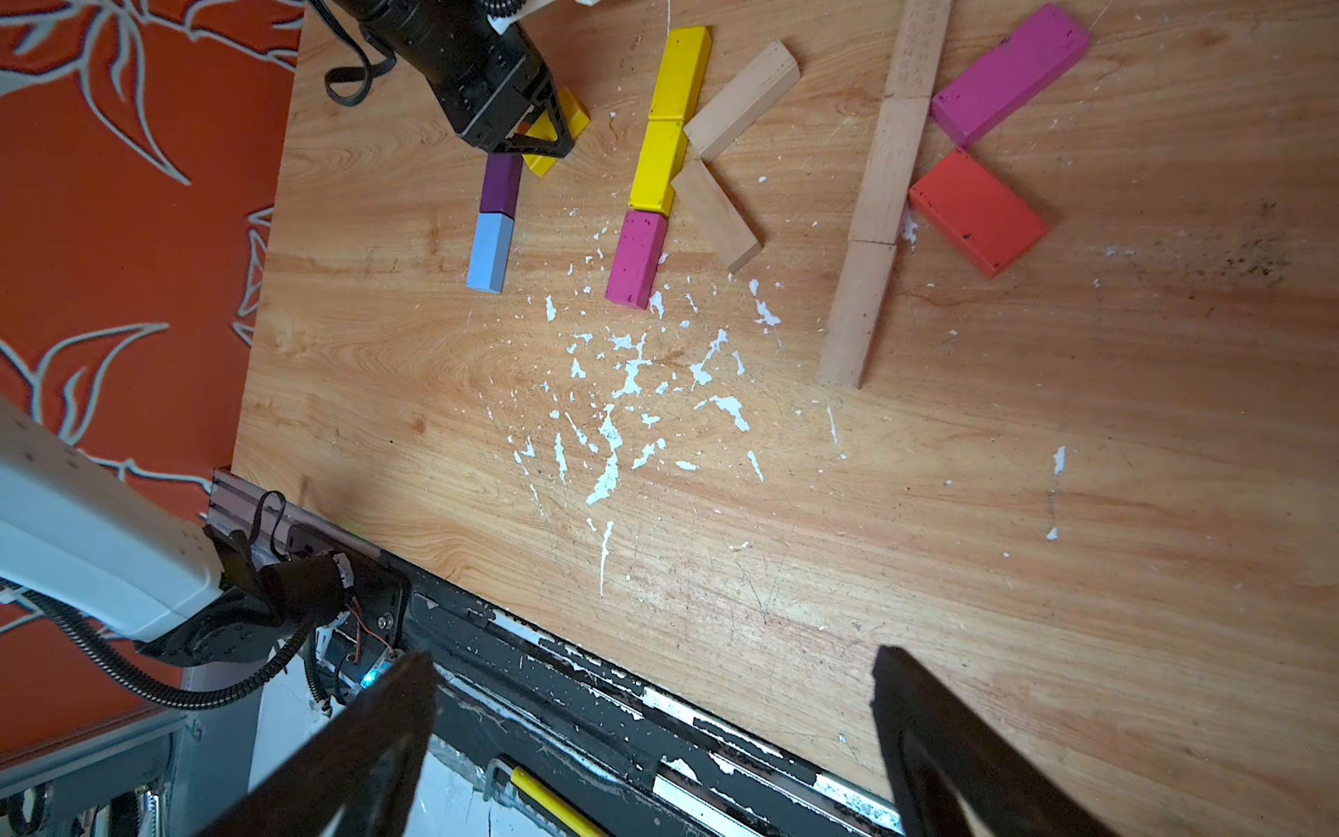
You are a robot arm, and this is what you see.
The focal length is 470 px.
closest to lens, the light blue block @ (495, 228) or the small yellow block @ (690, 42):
the small yellow block
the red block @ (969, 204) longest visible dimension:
6.0 centimeters
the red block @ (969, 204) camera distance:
24.1 centimeters
